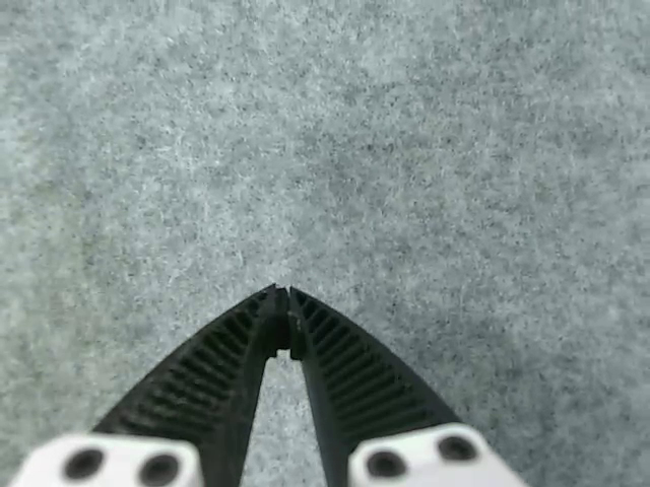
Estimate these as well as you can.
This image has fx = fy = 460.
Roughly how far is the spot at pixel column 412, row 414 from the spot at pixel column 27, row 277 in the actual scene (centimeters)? 12.9 cm
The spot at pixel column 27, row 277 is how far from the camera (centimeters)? 14.9 cm
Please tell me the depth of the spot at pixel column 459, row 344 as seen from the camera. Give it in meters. 0.147 m
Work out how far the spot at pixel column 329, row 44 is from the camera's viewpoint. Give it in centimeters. 14.6 cm
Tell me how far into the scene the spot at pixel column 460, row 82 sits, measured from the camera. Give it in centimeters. 14.6 cm
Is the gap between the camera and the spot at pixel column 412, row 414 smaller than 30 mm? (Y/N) N
